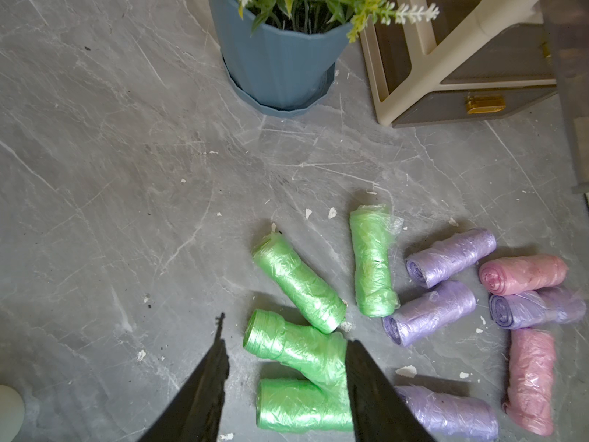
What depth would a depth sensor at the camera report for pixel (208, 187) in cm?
26.0 cm.
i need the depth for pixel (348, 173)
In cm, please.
30.1 cm.
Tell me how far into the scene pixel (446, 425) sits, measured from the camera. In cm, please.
26.0 cm.
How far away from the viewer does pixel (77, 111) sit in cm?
23.6 cm.
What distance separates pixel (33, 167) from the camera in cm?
22.3 cm.
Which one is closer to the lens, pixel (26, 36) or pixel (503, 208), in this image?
Pixel (26, 36).
